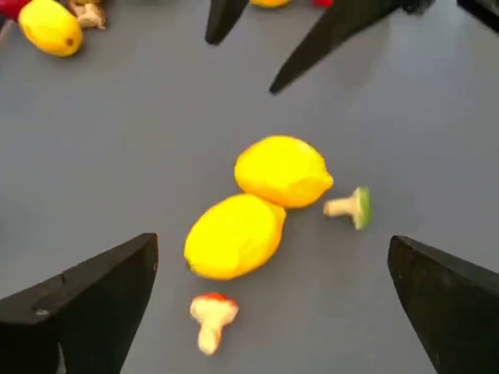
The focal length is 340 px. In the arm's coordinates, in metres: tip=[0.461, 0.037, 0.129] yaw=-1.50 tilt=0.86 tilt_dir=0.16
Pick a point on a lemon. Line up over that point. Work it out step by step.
Lemon: pixel (234, 238)
Where the gripper would land: (282, 316)
Error right in the picture ≈ -0.027 m
Error up in the picture ≈ 0.040 m
Picture right, in the arm's axes = (cos(yaw), sin(yaw)) = (cos(-1.50), sin(-1.50)) = (0.071, -0.997)
Picture up, in the arm's axes = (-sin(yaw), cos(yaw)) = (0.997, 0.071)
Move = error right × picture right + error up × picture up = -0.027 × (0.071, -0.997) + 0.040 × (0.997, 0.071) = (0.038, 0.030) m
Target = tip + move = (0.461, 0.037) + (0.038, 0.030) = (0.499, 0.067) m
Distance to move = √(0.038² + 0.030²) = 0.048 m
Lined up before moving (within 0.02 m)? 0.048 ≥ 0.02, so no
